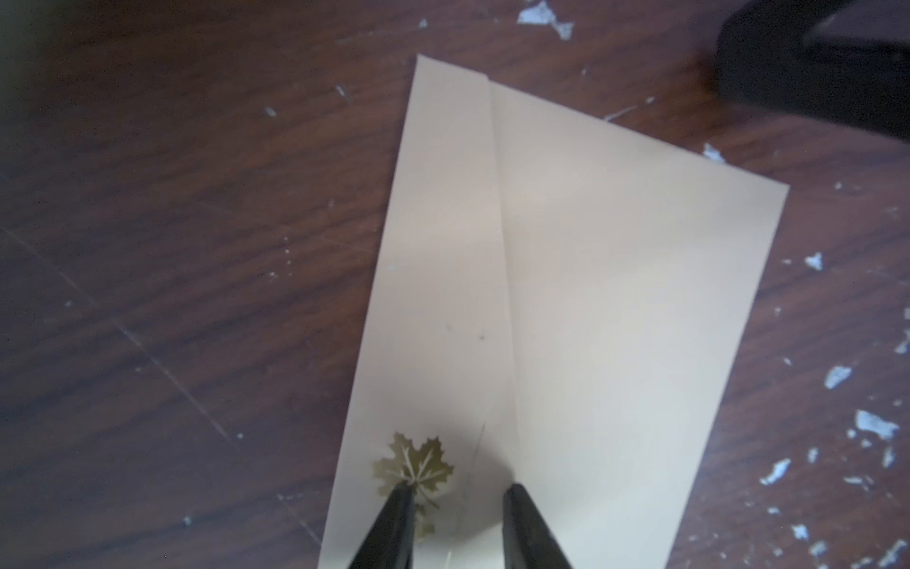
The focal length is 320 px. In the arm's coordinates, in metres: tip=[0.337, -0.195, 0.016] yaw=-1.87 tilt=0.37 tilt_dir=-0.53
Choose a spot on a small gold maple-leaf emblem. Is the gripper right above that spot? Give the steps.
Small gold maple-leaf emblem: at (413, 468)
Going straight down, the gripper lands at: (455, 473)
Gap right in the picture ≈ -0.012 m
Gap up in the picture ≈ 0.004 m
Picture right, in the arm's axes = (cos(yaw), sin(yaw)) = (cos(-1.87), sin(-1.87)) = (-0.295, -0.956)
Picture up, in the arm's axes = (-sin(yaw), cos(yaw)) = (0.956, -0.295)
Move = gap right × picture right + gap up × picture up = -0.012 × (-0.295, -0.956) + 0.004 × (0.956, -0.295) = (0.007, 0.010) m
Goal = tip + move = (0.337, -0.195) + (0.007, 0.010) = (0.344, -0.185) m
Distance to move = √(0.007² + 0.010²) = 0.012 m
Lined up (within 0.02 m)? 0.012 < 0.02, so yes
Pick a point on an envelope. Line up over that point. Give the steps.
Envelope: at (615, 295)
Going straight down, the gripper lands at: (455, 473)
Gap right in the picture ≈ 0.047 m
Gap up in the picture ≈ 0.050 m
Picture right, in the arm's axes = (cos(yaw), sin(yaw)) = (cos(-1.87), sin(-1.87)) = (-0.295, -0.956)
Picture up, in the arm's axes = (-sin(yaw), cos(yaw)) = (0.956, -0.295)
Move = gap right × picture right + gap up × picture up = 0.047 × (-0.295, -0.956) + 0.050 × (0.956, -0.295) = (0.034, -0.060) m
Goal = tip + move = (0.337, -0.195) + (0.034, -0.060) = (0.371, -0.255) m
Distance to move = √(0.034² + (-0.060)²) = 0.069 m
Lined up to begin with (within 0.02 m)? 0.069 ≥ 0.02, so no
